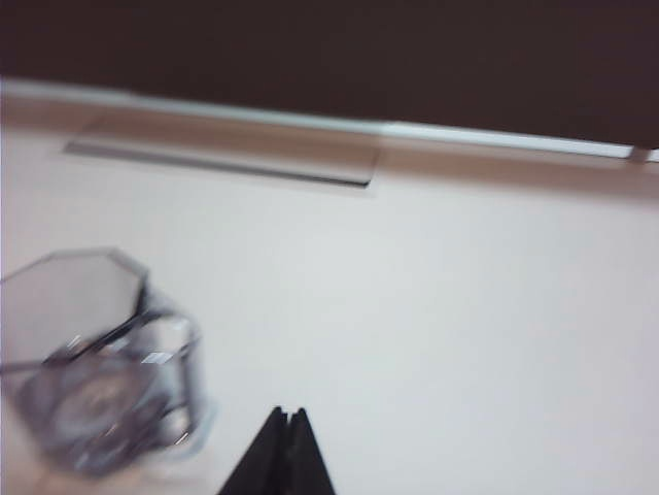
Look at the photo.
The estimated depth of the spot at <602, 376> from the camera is 13 inches.
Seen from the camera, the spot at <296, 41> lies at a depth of 22 inches.
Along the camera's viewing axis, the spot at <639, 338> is 14 inches out.
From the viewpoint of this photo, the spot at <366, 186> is 20 inches away.
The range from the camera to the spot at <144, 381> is 10 inches.
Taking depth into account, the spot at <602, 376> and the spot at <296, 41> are 18 inches apart.
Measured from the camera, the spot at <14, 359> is 10 inches away.
